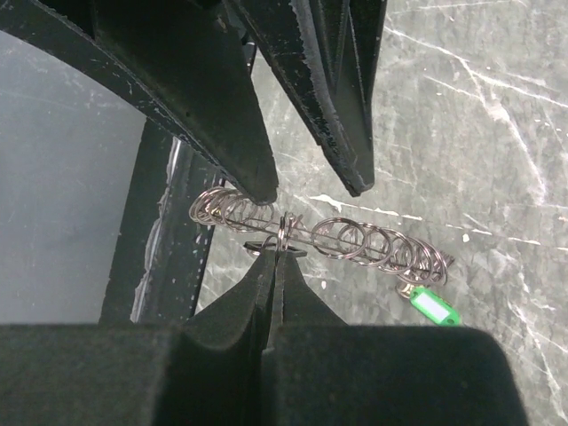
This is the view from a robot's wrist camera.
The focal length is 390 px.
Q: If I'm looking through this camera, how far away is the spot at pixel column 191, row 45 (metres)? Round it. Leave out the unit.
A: 0.12
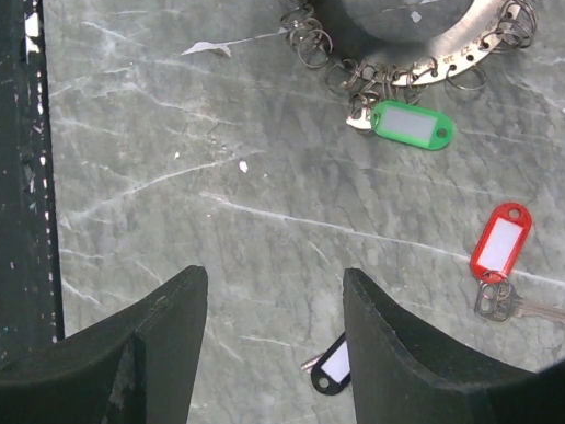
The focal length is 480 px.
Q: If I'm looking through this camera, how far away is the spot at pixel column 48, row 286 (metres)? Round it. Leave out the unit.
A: 0.32
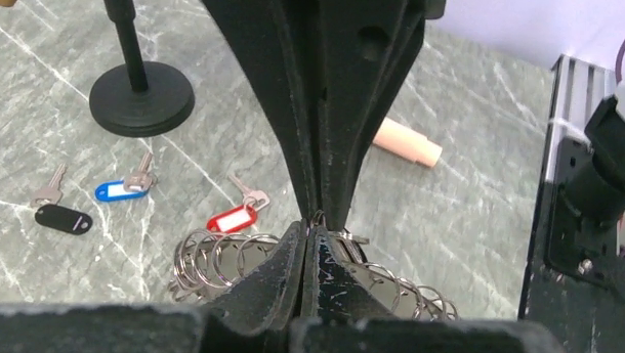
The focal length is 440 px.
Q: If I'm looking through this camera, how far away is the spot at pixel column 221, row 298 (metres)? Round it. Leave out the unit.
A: 0.09
